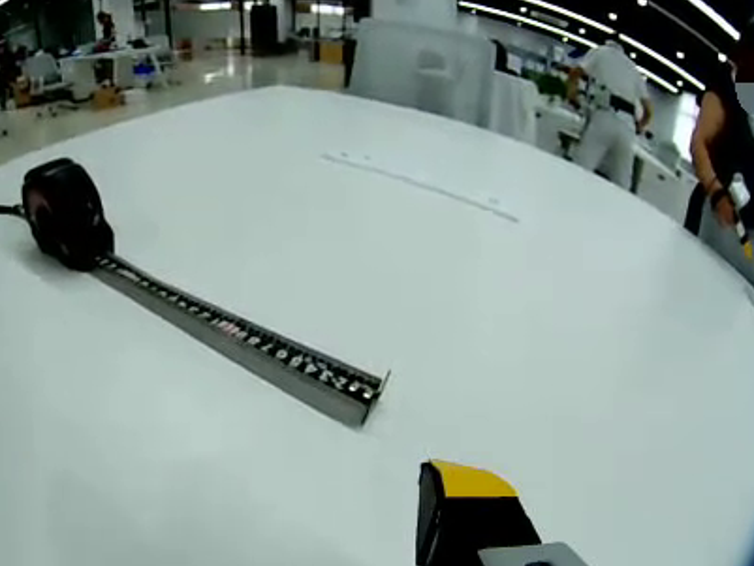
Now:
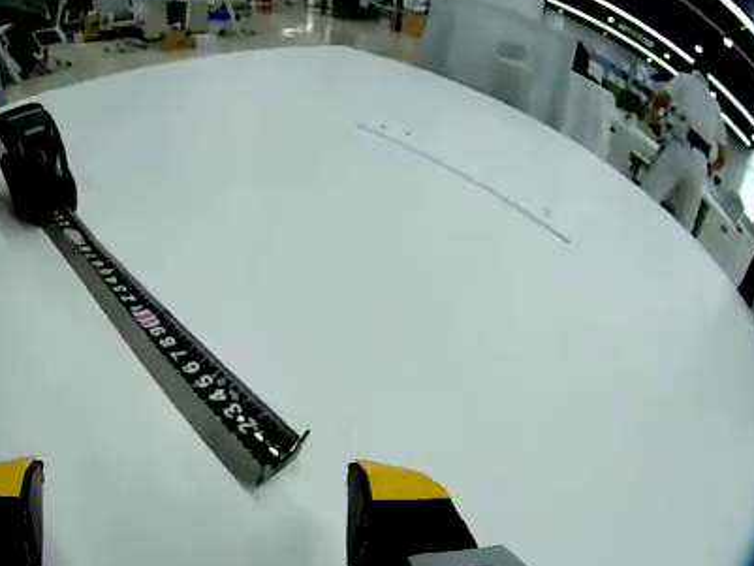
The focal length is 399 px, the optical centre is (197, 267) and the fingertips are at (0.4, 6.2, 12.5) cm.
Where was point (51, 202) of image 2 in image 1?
[92, 249]
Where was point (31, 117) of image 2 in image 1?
[66, 170]
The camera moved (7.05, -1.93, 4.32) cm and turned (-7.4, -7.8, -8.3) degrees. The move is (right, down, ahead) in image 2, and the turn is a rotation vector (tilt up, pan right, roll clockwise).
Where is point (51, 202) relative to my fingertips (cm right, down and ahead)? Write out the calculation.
In image 1: (92, 249)
Lens distortion: small
Corrected for the turn = (92, 249) rotated by (7.4, 7.8, 8.3) degrees = (154, 187)
Parallax in x = 154 - 51 = 103 px
Pixels from centre = 154 - 197 = -43 px
Depth = (focal length · move right - pixels from centre · move ahead) / parallax = (399 · 7.05 - (-43) · 4.32) / 103 = (2812.95 - (-185.76)) / 103 = 2998.71 / 103 = 29.1 cm
Right of the camera ≈ -11.3 cm
Down from the camera ≈ -5.0 cm
From the fingertips = (right, down, depth) - fingertips = (-11.3, -5.0, 29.1) - (0.4, 6.2, 12.5) = (-11.7, -11.2, 16.6) cm
Between the fingers? no
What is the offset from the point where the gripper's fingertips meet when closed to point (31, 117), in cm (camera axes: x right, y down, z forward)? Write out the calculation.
In image 1: (66, 170)
Lens distortion: too large to triangulate
Estimated depth ≈ 27.4 cm
Right of the camera ≈ -12.9 cm
Down from the camera ≈ -11.6 cm
From the fingertips = (right, down, depth) - fingertips = (-12.9, -11.6, 27.4) - (0.4, 6.2, 12.5) = (-13.3, -17.8, 14.9) cm
Between the fingers? no
